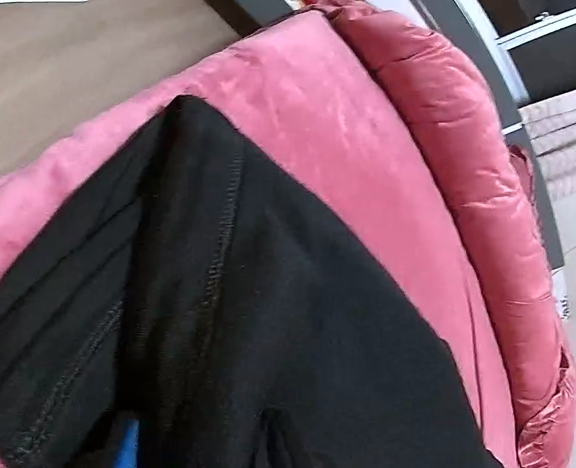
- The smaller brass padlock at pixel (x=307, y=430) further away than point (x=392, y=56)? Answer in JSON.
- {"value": null}
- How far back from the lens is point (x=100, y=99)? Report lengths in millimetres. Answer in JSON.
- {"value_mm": 800}
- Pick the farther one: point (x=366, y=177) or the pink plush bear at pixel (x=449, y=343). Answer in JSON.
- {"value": null}
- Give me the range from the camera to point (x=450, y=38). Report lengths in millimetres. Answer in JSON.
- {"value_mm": 1600}
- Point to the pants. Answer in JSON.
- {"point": [213, 276]}
